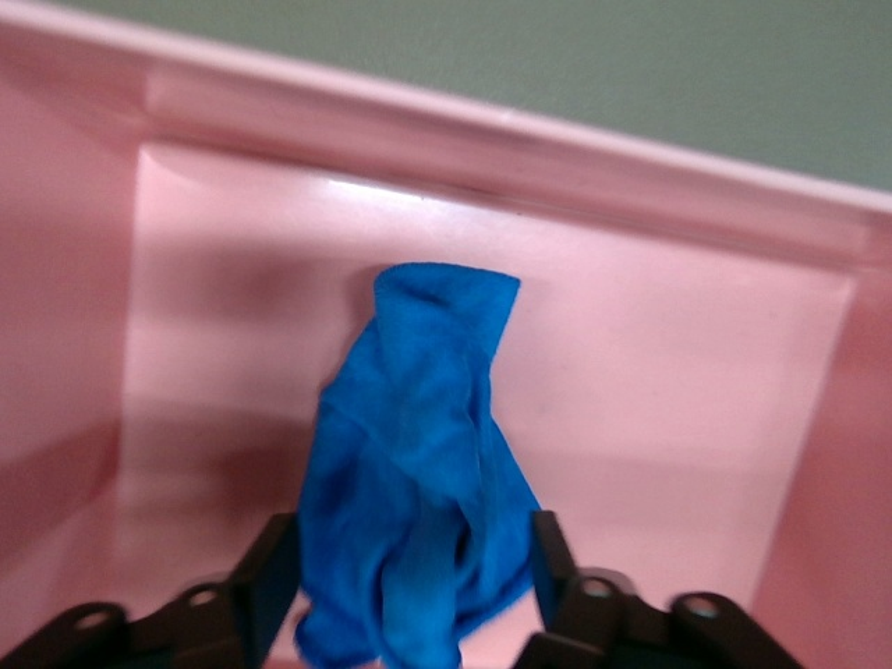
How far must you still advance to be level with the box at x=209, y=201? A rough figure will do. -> 5 centimeters along the approach axis.
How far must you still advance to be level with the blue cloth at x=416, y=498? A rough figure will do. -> 2 centimeters along the approach axis.
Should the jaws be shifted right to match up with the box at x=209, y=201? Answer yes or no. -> no
